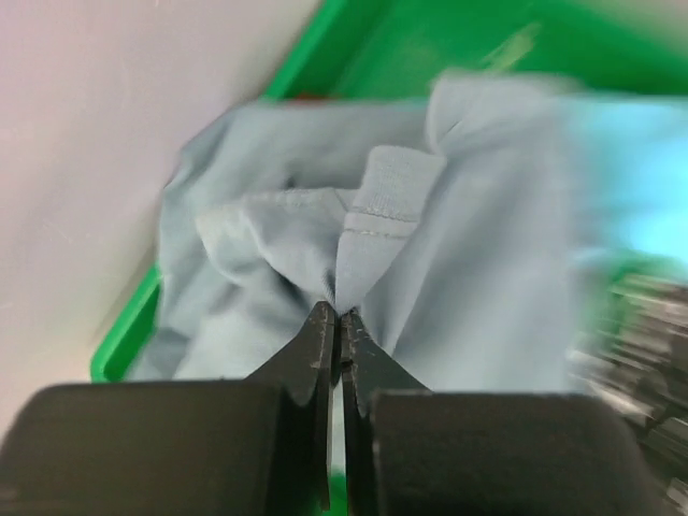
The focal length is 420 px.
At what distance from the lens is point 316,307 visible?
0.141m

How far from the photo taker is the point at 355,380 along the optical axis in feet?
0.271

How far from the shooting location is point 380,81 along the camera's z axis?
0.328m

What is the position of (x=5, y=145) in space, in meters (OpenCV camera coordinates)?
(-0.134, -0.046, 0.164)

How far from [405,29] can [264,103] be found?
0.135m

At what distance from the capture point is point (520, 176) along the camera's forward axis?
0.210m

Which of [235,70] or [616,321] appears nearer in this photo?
[235,70]

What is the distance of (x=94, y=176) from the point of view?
211 mm

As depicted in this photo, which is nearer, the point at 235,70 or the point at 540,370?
the point at 540,370

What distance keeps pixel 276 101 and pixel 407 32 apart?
0.124m

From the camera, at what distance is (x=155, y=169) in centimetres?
24.6

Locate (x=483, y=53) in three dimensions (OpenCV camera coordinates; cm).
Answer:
(9.9, -15.1, 30.0)

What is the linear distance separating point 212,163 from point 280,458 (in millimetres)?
250

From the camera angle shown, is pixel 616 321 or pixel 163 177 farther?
pixel 616 321

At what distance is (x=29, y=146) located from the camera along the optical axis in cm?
17.2

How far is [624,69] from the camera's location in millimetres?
255

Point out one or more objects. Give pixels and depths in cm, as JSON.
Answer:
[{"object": "tray", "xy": [130, 339], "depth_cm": 29.2}, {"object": "grey-blue shirt", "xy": [462, 280], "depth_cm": 20.0}]

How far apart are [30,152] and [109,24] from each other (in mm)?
62
